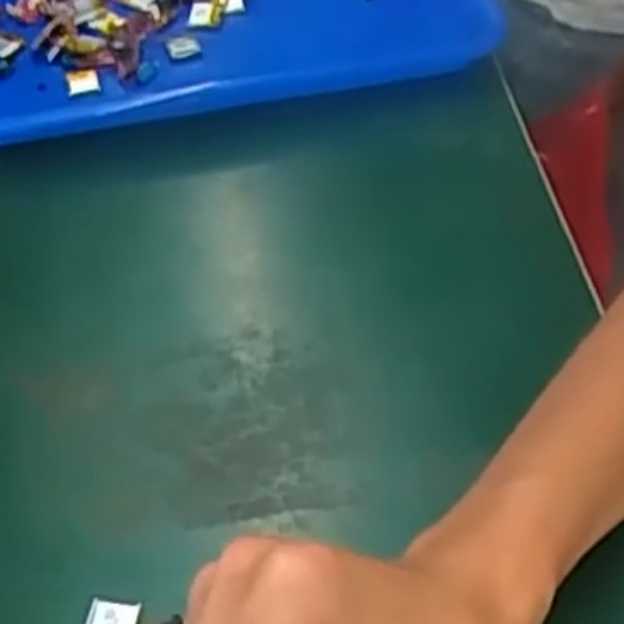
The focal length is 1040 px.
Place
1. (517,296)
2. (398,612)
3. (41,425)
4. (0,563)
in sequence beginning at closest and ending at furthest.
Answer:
(398,612)
(0,563)
(41,425)
(517,296)

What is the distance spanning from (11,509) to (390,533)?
0.519 feet

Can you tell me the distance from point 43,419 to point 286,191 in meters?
0.19

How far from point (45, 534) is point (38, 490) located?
2.3 cm

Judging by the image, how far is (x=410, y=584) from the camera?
0.965 ft

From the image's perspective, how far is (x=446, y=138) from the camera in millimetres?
585

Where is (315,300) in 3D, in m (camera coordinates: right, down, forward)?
(0.002, -0.006, 0.510)

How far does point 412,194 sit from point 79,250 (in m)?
0.18

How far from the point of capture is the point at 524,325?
1.656ft

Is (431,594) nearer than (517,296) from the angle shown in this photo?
Yes

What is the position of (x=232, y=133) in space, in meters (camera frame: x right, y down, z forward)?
(-0.047, -0.104, 0.605)

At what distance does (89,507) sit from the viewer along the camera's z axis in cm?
43.0

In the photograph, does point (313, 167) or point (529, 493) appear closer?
point (529, 493)

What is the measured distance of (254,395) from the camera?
0.47 m

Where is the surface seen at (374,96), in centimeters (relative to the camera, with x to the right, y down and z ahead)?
(3.6, -12.5, 60.6)

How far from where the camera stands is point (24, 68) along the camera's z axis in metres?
0.64

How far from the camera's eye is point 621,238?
5.777ft

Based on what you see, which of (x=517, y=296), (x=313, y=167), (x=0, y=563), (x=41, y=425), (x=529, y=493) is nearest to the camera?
(x=529, y=493)

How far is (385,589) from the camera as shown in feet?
0.94

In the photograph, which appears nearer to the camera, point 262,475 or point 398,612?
point 398,612

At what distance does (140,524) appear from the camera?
1.394 ft

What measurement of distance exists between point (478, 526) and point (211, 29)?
1.358ft

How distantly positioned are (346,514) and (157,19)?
1.232ft
